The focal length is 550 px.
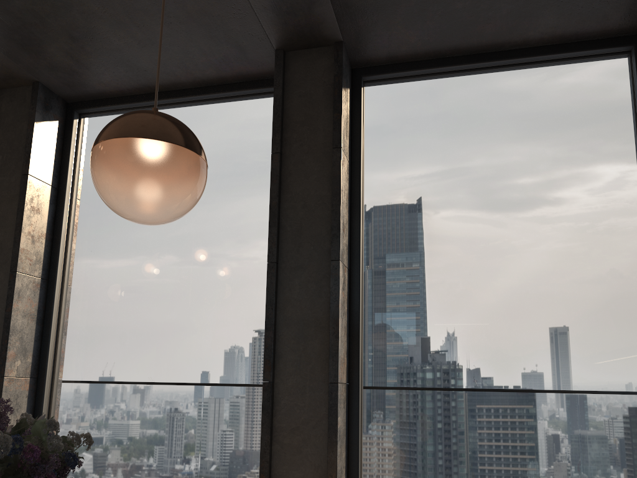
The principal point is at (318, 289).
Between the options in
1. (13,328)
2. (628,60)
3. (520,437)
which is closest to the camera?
(520,437)

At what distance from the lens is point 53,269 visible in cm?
343

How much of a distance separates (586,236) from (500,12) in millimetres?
1184

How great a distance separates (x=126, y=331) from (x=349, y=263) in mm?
1403

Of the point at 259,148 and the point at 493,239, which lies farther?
the point at 259,148

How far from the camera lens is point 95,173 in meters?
1.10

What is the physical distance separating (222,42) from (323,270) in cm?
137

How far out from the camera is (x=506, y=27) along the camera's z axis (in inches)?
110

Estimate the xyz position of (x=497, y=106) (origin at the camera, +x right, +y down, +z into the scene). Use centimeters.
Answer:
(97, -99, 298)

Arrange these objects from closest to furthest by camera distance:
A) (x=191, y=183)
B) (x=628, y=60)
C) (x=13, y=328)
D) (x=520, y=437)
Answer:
(x=191, y=183) → (x=520, y=437) → (x=628, y=60) → (x=13, y=328)

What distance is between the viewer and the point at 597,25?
2.78 m

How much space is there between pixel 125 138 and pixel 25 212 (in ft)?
8.51

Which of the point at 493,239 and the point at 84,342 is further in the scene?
the point at 84,342

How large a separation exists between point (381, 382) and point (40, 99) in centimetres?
269

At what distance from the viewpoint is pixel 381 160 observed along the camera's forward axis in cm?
308

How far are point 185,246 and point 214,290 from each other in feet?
1.12

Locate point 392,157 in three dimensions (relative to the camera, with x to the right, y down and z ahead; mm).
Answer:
(415, -738, 3069)

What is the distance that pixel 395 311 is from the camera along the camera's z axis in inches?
115

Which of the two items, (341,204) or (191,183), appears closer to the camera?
(191,183)

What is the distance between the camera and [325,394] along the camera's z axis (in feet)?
8.71

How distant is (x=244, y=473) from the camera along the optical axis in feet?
9.69

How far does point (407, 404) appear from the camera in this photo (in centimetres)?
281

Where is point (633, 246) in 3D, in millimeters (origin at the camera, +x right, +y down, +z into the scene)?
(1542, -212, 2689)
